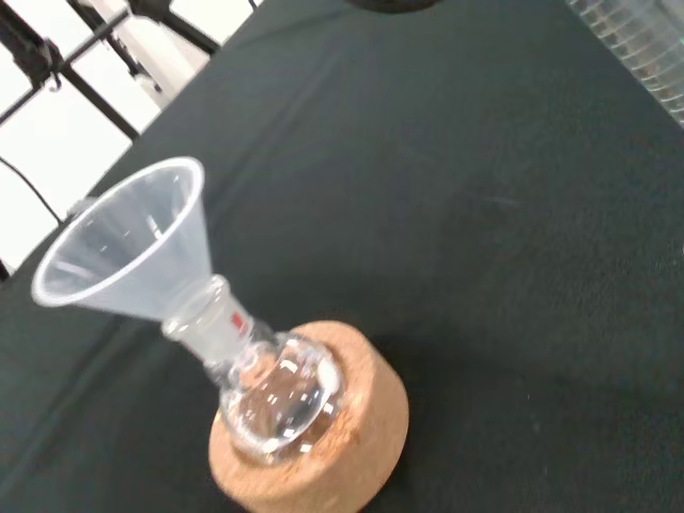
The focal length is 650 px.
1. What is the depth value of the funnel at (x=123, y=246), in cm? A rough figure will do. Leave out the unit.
24
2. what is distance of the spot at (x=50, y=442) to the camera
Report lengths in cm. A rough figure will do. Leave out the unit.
40
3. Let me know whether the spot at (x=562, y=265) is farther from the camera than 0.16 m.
Yep
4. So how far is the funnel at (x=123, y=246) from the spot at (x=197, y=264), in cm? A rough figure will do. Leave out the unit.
4
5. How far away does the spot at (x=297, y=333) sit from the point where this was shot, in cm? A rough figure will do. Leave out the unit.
27
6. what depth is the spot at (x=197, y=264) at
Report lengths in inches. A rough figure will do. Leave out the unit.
9
